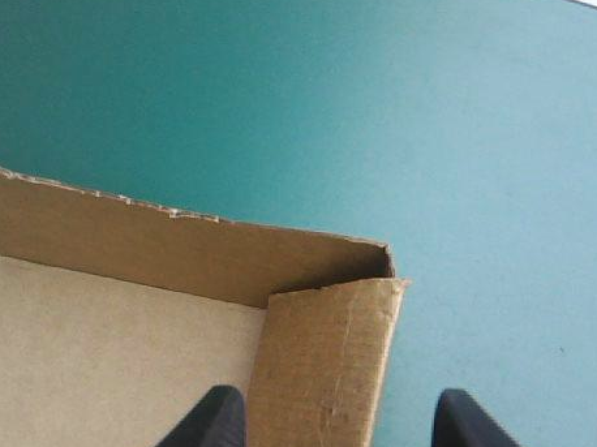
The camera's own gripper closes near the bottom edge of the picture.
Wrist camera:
1. I need the approach-axis distance from the fingertips to the brown box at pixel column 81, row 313. A rough figure will do. Spell it out.
One hundred ninety-six millimetres
2. side-to-side offset of the brown box from fingertips
A rough figure will do. Spell it out.
One hundred twenty-nine millimetres to the left
